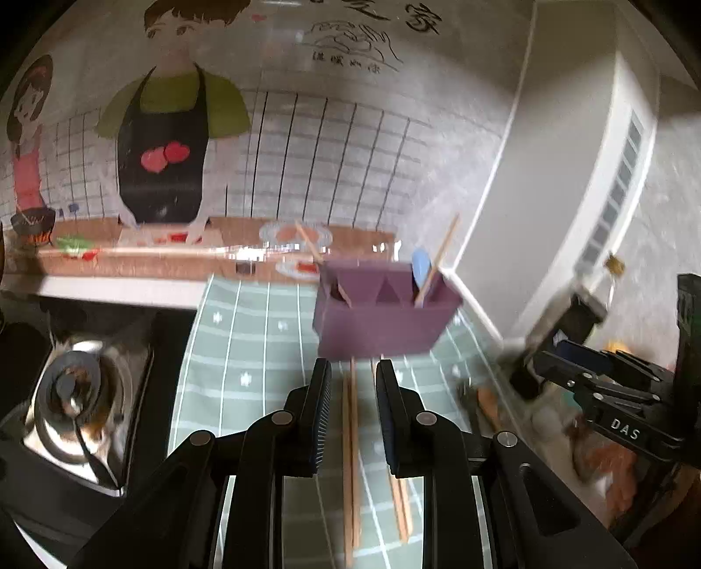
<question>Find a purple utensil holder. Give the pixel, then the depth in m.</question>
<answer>(381, 319), 0.32 m</answer>
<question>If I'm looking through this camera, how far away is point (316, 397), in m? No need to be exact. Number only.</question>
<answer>0.09</answer>
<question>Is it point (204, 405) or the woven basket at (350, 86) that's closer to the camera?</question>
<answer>No woven basket in this image.</answer>
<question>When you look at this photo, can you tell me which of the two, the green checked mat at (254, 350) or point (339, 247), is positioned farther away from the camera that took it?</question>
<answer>point (339, 247)</answer>
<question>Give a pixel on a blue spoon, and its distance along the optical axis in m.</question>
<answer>(420, 269), 0.38 m</answer>
